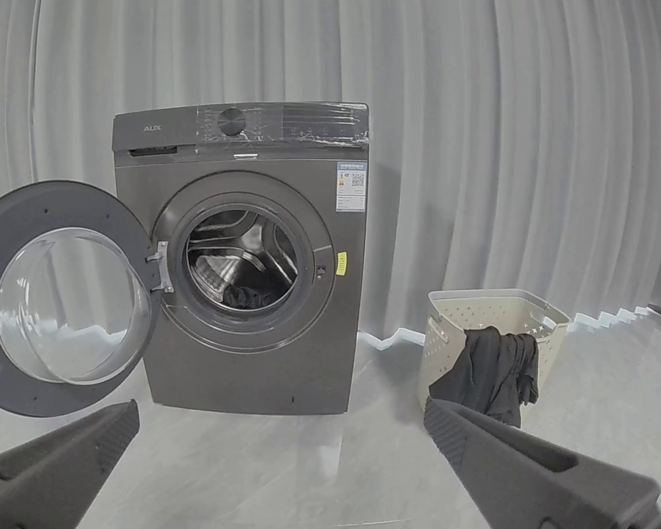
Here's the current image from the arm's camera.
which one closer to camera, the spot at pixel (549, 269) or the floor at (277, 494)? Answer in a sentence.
Between the spot at pixel (549, 269) and the floor at (277, 494), the one closer to the camera is the floor at (277, 494).

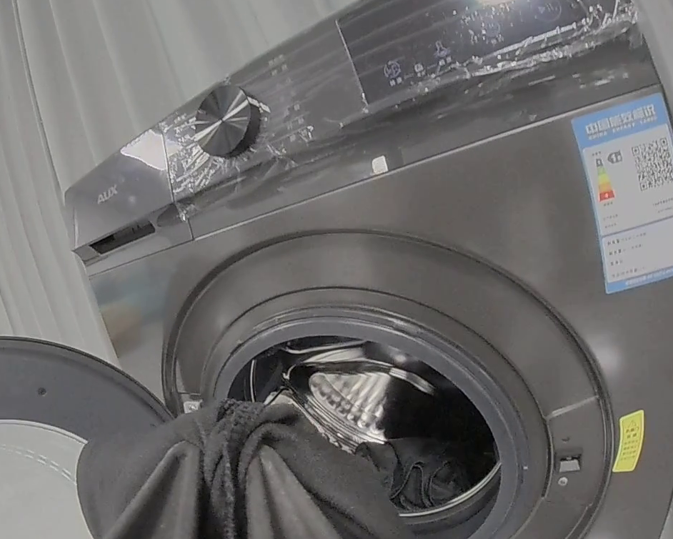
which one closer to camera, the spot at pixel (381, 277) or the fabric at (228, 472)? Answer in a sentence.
Between the spot at pixel (381, 277) and the fabric at (228, 472), the one closer to the camera is the fabric at (228, 472).

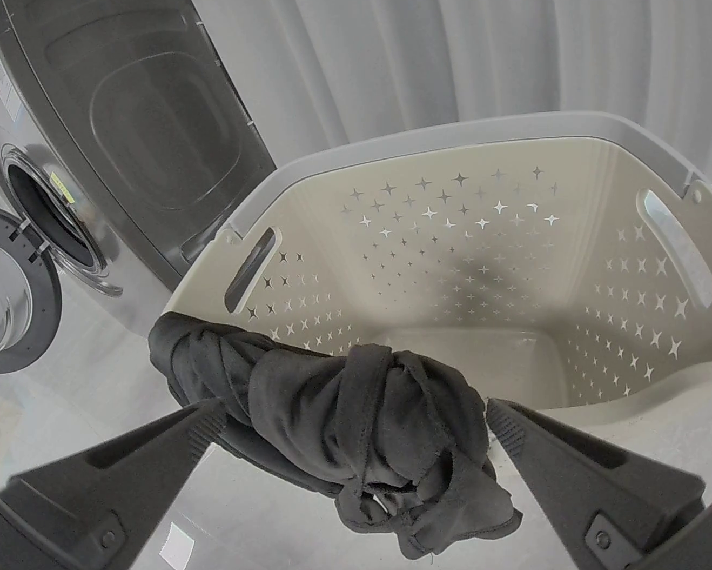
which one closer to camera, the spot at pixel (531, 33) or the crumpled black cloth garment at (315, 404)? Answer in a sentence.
Between the spot at pixel (531, 33) and the crumpled black cloth garment at (315, 404), the one closer to the camera is the crumpled black cloth garment at (315, 404).

